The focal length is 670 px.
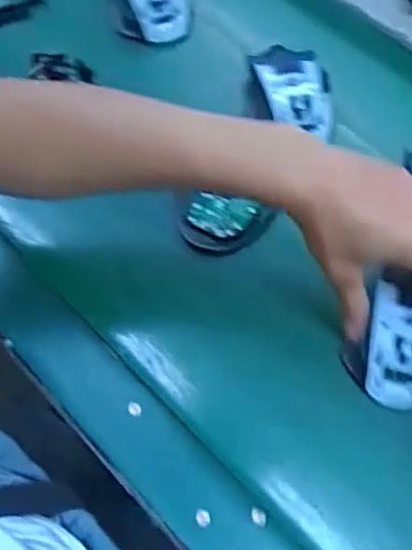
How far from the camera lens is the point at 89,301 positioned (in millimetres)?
514

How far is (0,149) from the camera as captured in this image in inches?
17.79

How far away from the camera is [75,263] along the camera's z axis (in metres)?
0.515

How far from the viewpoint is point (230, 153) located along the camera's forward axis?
0.388 metres

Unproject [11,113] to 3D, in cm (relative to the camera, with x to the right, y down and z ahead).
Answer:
(-11.9, -9.9, 43.7)

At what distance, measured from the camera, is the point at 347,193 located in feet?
1.307

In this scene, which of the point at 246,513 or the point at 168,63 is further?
the point at 168,63

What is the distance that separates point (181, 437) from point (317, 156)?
197mm

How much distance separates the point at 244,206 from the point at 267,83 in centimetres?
11.6

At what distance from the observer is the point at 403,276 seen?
0.450 m

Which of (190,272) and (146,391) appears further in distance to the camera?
(190,272)

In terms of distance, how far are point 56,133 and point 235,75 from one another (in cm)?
22.9

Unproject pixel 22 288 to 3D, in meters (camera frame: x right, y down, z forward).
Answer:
(-0.136, 0.011, 0.511)

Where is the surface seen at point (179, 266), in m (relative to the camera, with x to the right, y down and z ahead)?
(-0.020, -0.006, 0.515)

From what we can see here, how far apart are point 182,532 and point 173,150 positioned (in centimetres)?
23.0

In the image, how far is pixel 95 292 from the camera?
51.4 centimetres

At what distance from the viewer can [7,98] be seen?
43.4 centimetres

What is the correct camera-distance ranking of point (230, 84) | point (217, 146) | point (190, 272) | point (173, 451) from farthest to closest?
1. point (230, 84)
2. point (190, 272)
3. point (173, 451)
4. point (217, 146)

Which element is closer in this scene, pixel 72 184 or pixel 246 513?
pixel 246 513

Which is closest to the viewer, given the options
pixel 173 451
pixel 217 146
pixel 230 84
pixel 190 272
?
pixel 217 146

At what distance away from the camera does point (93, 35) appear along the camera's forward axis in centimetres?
66.1

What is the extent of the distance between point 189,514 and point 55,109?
0.261 meters

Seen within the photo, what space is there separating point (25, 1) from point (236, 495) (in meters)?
0.521
